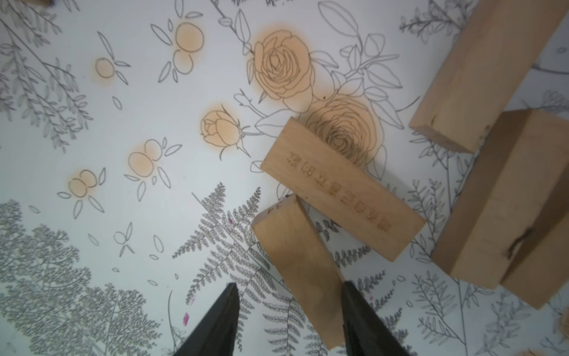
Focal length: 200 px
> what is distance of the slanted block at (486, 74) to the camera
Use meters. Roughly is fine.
0.08 meters.
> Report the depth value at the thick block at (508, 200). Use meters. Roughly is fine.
0.09 meters.
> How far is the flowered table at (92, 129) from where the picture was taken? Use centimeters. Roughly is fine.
10 centimeters.
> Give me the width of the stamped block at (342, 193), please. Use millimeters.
25 millimeters.
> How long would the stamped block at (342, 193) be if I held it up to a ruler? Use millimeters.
75 millimeters.
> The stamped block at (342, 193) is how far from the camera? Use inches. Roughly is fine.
4 inches.
